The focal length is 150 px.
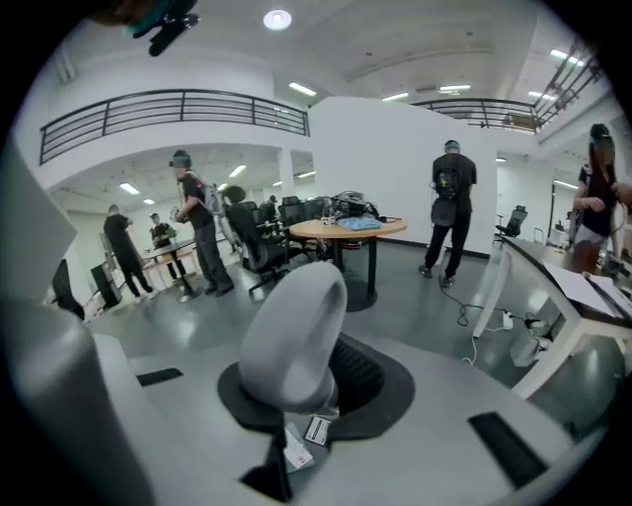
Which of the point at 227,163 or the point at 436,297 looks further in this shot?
the point at 227,163

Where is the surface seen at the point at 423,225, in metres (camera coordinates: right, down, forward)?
(1.907, -0.550, 2.397)

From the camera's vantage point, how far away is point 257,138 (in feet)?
8.440

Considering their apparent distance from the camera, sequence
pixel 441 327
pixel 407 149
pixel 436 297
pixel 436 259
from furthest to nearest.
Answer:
pixel 407 149, pixel 436 259, pixel 436 297, pixel 441 327

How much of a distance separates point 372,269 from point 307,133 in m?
3.925

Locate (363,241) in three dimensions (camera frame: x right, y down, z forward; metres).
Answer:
(0.905, -0.286, 2.958)

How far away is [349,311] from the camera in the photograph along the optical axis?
1.303 meters

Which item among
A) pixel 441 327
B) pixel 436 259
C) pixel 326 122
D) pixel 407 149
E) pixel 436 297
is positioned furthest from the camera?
pixel 326 122

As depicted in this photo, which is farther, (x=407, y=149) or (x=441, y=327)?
(x=407, y=149)

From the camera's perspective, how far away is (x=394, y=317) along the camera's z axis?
1144mm

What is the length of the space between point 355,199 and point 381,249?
1816mm

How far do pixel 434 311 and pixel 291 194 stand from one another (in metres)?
3.482

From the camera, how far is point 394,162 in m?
2.352

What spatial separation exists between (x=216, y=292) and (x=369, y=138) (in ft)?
12.351

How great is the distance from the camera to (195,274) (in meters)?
2.317

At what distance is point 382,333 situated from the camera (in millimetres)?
1020

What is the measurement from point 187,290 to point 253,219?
1.549 meters

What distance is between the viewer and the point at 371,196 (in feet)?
9.421

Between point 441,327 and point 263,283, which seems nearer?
point 441,327

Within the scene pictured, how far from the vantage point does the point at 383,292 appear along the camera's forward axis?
4.961 feet

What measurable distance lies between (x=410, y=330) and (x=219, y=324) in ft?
5.533

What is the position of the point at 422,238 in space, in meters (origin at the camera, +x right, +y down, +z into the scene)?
(1.926, -0.320, 2.468)

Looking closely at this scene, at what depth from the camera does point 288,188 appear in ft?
10.921
